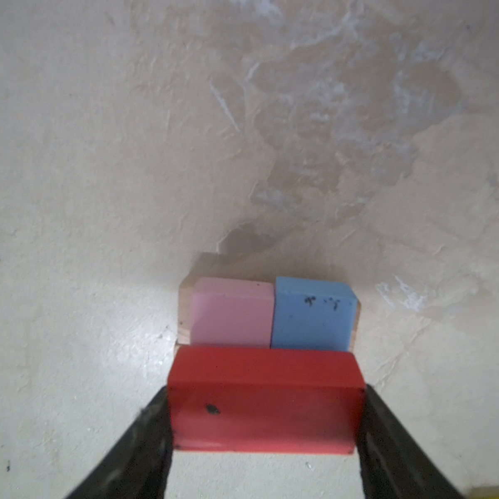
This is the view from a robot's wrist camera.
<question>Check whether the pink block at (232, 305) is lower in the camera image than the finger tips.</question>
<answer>No.</answer>
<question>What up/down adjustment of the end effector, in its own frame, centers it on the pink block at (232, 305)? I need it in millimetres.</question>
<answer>It's 26 millimetres up in the gripper's frame.</answer>
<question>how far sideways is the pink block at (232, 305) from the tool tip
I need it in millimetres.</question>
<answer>Should be 10 millimetres to the left.</answer>
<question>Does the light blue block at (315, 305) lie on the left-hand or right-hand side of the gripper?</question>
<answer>For the light blue block at (315, 305), it's right.</answer>
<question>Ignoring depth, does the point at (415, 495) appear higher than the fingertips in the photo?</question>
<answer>No.</answer>
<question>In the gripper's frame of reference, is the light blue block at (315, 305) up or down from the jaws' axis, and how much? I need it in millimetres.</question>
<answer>It's 25 millimetres up.</answer>
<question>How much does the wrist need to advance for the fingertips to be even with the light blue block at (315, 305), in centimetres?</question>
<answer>Something like 1.8 centimetres.</answer>
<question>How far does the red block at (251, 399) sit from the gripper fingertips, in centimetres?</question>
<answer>About 1.1 centimetres from the red block at (251, 399).</answer>
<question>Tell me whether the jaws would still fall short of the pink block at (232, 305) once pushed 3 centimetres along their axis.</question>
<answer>No.</answer>
